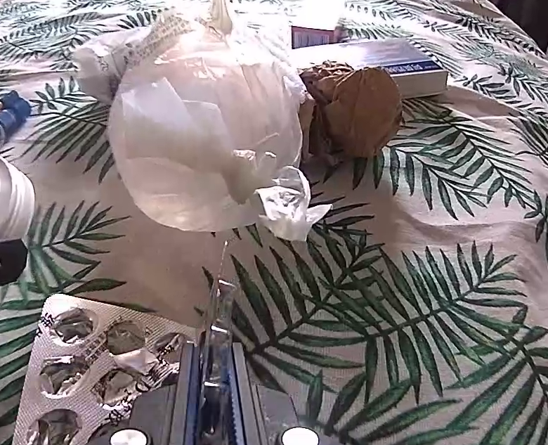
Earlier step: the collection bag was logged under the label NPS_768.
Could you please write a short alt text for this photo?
A gripper holds a clear, thin object above a leaf-patterned cloth scattered with packaging and crumpled litter.

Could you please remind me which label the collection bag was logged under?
NPS_768

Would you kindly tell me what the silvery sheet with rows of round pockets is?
A used blister pack

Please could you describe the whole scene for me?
A pale cloth printed with green palm-like leaves is covered with assorted items, including a crumpled translucent white plastic bag, a scrunched brown item, a silvery pill pack and a white and blue box. A dark gripper reaches in from the bottom, with a clear, shiny object between its jaws. Parts of a white object and a blue object show at the left edge.

Give me the depth of the crumpled brown paper ball at pixel <350, 116>. Use a full sentence.
The camera sees the crumpled brown paper ball at pixel <350, 116> at a depth of 9.1 inches.

